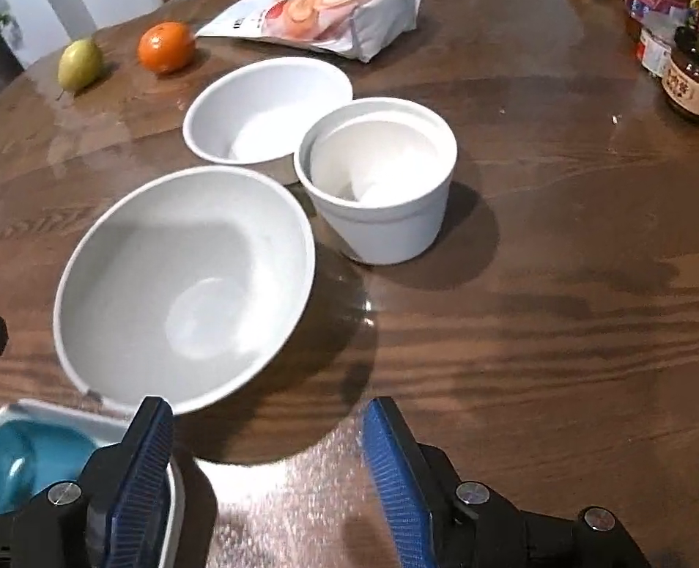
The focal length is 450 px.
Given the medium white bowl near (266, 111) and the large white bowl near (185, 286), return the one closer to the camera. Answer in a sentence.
Comparing the medium white bowl near (266, 111) and the large white bowl near (185, 286), the smaller distance from the camera belongs to the large white bowl.

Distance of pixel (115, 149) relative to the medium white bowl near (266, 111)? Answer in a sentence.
The 3D distance between the medium white bowl near (266, 111) and pixel (115, 149) comes to 0.154 meters.

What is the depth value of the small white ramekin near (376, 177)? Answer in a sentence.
In this image, the depth of the small white ramekin near (376, 177) is roughly 0.268 meters.

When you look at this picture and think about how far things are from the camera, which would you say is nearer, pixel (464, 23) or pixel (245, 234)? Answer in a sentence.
Of pixel (464, 23) and pixel (245, 234), the shallower in depth is pixel (245, 234).

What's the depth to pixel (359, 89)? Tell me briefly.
The camera is separated from pixel (359, 89) by 0.355 meters.

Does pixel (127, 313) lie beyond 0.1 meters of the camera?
yes

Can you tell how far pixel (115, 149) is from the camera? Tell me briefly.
The distance between the lens and pixel (115, 149) is 0.361 meters.

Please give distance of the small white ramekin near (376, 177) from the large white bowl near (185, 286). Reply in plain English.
Straight-line distance, the small white ramekin near (376, 177) to the large white bowl near (185, 286): 0.134 meters.

